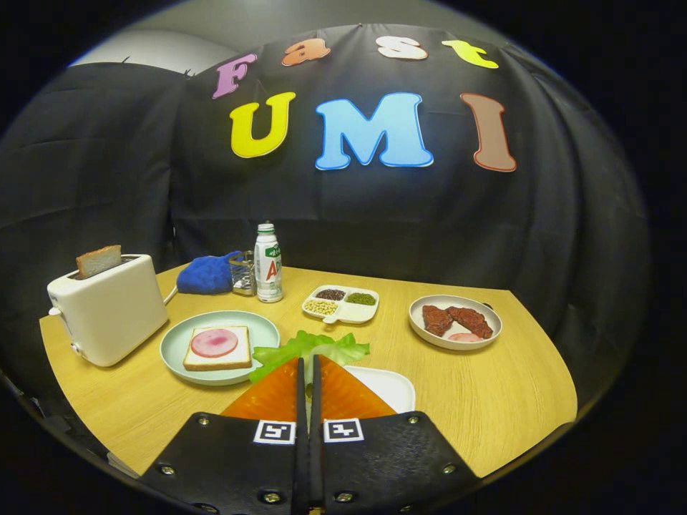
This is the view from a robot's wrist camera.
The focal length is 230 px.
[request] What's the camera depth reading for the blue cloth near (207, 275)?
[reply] Close to 0.557 m.
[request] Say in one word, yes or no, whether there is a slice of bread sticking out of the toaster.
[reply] Yes
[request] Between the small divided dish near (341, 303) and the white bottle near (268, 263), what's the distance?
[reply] They're about 0.195 m apart.
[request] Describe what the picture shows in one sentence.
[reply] A black gripper with orange fingers holds a green lettuce leaf over a wooden table set with a toaster, plates of food, a divided dish and a bottle, in front of a black backdrop with colourful letters.
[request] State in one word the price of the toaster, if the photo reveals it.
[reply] Unknown
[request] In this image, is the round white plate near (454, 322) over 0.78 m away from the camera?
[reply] No.
